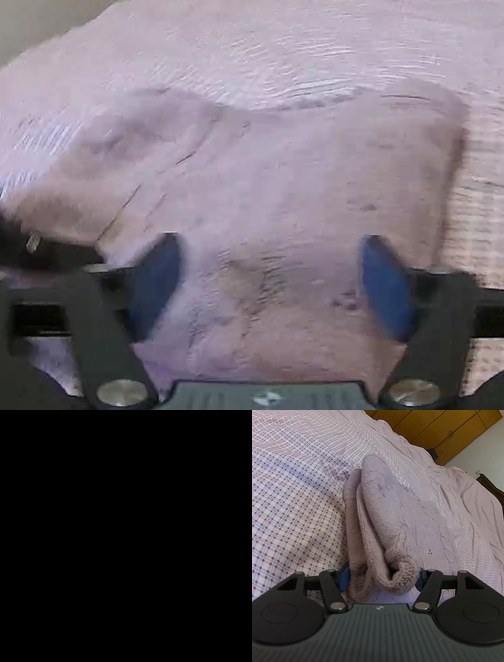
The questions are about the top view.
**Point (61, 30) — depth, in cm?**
In this image, the depth of point (61, 30) is roughly 220.7 cm.

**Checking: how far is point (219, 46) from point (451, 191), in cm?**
The Euclidean distance from point (219, 46) to point (451, 191) measures 46.0 cm.

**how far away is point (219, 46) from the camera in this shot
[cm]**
From the lens, point (219, 46) is about 64.8 cm away.

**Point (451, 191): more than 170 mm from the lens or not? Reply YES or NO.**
YES

